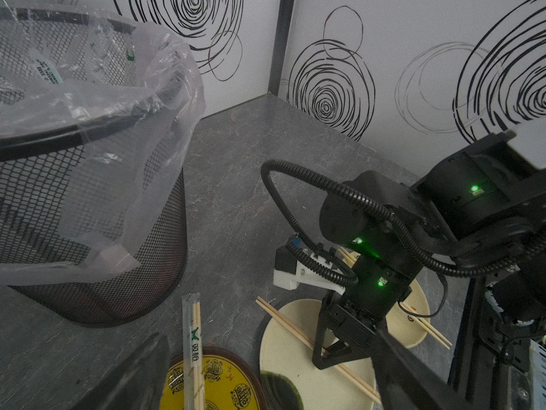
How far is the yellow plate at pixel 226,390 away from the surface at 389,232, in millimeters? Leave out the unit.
252
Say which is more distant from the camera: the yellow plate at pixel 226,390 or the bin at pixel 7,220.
yellow plate
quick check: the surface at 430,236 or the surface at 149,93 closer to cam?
surface at 149,93
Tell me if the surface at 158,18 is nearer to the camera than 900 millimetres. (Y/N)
Y
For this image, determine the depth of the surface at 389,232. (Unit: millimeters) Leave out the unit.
205
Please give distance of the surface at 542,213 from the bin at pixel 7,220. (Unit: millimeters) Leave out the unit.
358
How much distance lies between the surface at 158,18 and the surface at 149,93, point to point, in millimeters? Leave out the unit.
473
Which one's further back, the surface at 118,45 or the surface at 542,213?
surface at 118,45
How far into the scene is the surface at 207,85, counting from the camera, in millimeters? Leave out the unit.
653
